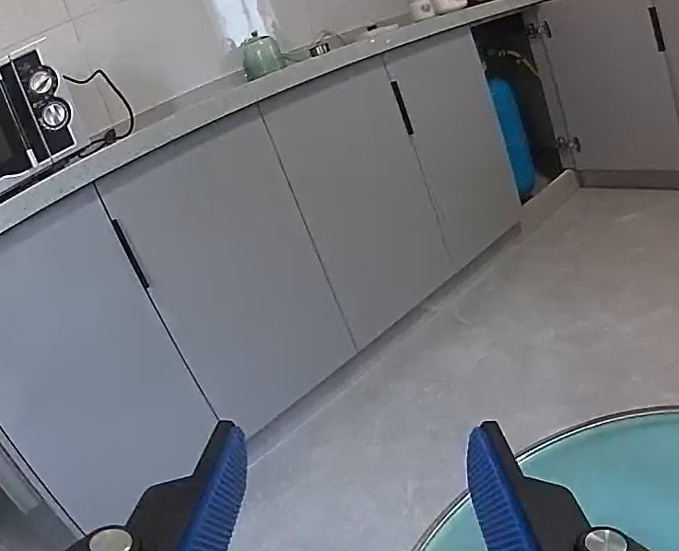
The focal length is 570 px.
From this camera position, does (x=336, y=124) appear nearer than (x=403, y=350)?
Yes

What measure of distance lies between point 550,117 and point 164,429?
1.74 meters

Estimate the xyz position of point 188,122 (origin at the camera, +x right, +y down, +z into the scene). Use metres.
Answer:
(-0.297, -0.302, 1.067)

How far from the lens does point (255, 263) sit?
1.22 meters

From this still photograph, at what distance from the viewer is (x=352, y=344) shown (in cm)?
142.2

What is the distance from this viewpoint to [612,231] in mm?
1691

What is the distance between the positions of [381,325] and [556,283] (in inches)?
20.67

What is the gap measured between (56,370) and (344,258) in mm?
710

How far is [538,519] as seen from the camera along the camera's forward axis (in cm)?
8.2

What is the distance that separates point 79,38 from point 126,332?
0.95m

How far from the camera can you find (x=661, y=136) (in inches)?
67.82

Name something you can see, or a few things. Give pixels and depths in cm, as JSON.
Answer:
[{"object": "teal bin", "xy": [649, 519], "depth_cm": 26.6}, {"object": "grey floor", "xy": [537, 317], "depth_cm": 143.0}]

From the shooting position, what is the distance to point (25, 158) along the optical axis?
3.265 ft

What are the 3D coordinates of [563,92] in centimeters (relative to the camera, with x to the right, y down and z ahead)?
(82.5, -68.5, 192.5)

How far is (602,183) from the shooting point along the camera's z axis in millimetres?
2003

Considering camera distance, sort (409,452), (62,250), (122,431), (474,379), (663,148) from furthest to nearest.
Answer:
(663,148), (474,379), (409,452), (122,431), (62,250)

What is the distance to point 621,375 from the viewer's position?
3.668 ft
